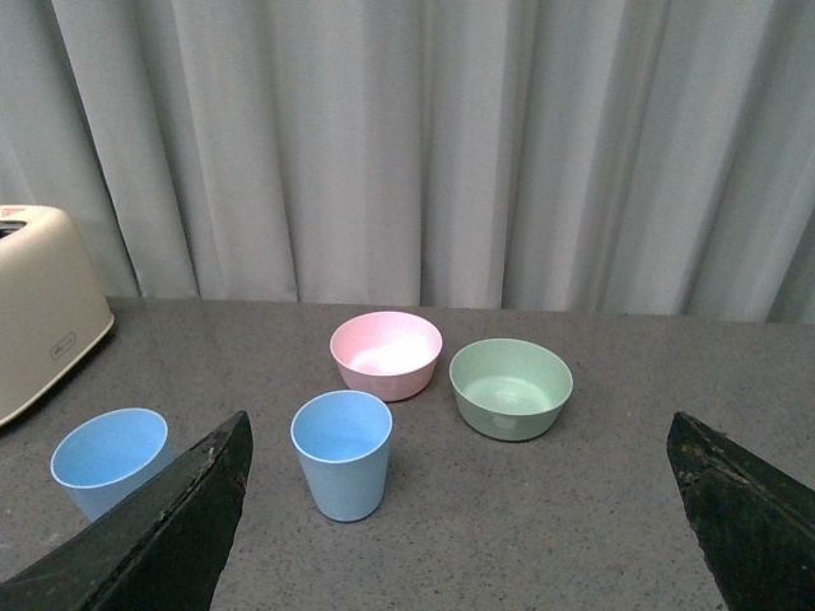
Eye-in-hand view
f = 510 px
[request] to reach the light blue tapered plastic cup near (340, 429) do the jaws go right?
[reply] nope
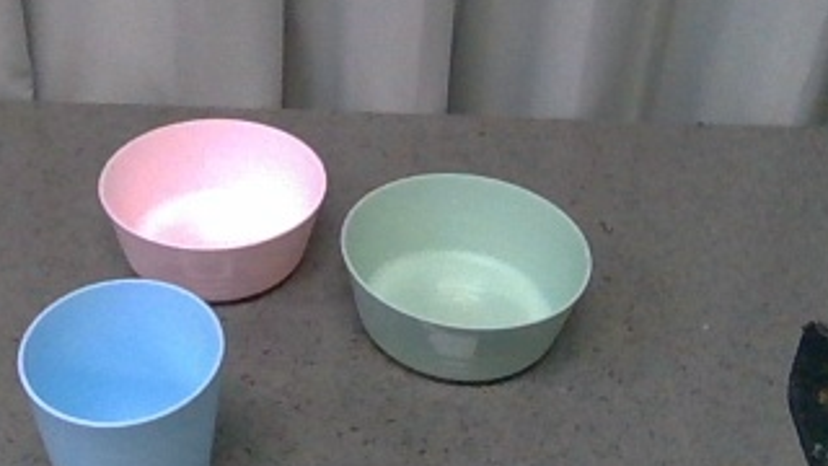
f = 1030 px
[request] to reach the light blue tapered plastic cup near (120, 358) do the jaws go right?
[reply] nope
